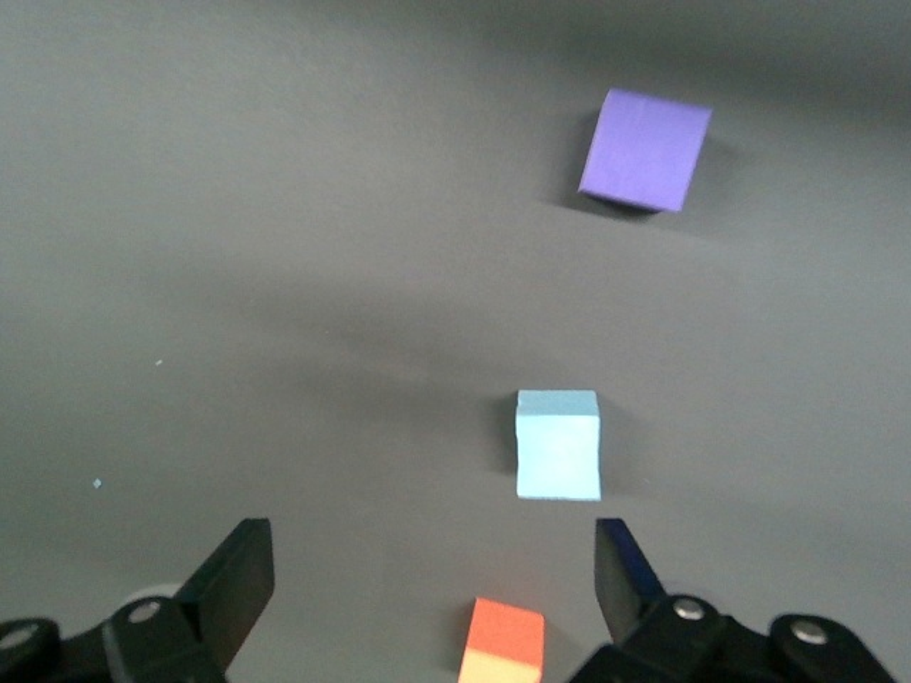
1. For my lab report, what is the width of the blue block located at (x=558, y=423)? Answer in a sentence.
I'd put it at 5.5 cm.
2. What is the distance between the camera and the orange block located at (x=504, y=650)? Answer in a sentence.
I'd say 43.7 cm.
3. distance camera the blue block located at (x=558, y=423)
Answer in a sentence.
It's 38.4 cm away.
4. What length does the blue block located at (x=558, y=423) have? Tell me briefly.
Roughly 8.2 cm.
